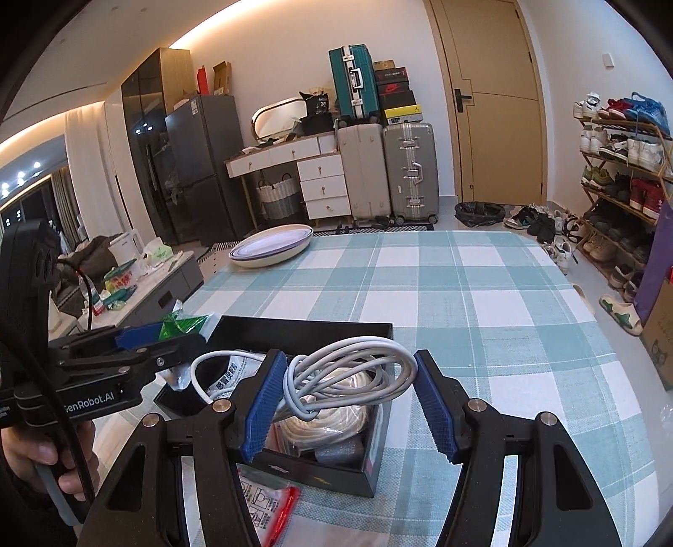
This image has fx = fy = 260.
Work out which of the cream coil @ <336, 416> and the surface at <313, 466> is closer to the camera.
the surface at <313, 466>
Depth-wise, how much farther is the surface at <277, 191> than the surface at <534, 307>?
1.614 meters
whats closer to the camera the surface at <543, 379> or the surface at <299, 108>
the surface at <543, 379>
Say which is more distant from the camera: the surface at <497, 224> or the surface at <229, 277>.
the surface at <497, 224>
